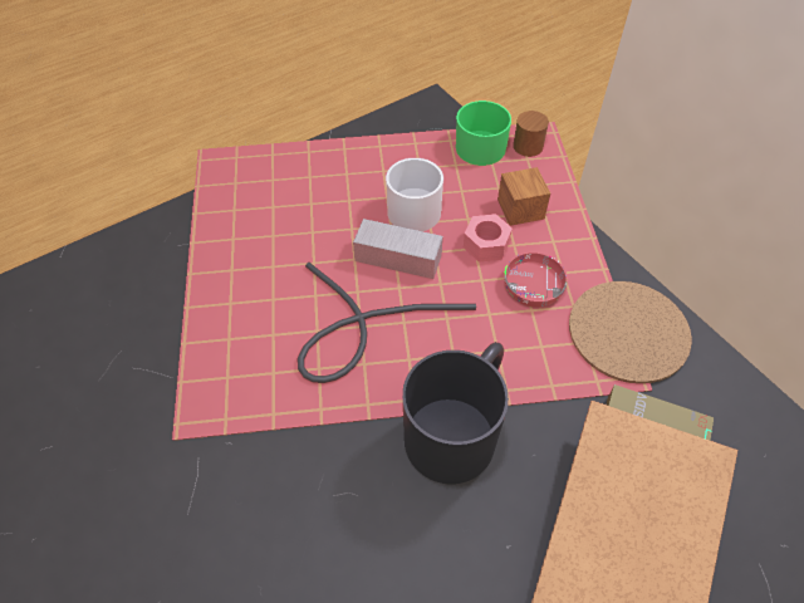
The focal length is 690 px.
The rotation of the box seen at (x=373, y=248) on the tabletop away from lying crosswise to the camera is 16 deg.
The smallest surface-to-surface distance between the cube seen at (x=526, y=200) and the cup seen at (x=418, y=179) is 5.8 centimetres.
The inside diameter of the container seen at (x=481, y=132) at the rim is 5.2 centimetres.
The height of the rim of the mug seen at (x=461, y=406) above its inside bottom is 7.1 centimetres.
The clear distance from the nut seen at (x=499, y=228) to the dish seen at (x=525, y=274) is 1.2 centimetres.
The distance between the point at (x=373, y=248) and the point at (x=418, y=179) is 10.0 centimetres.
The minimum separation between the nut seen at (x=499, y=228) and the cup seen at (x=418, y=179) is 3.3 centimetres.
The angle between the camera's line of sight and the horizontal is 54 deg.
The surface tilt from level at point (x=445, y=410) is 0 deg.
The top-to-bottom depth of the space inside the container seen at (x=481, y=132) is 3.7 centimetres.
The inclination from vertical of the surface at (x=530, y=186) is 90 deg.
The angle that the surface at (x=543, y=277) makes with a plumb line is 90 deg.
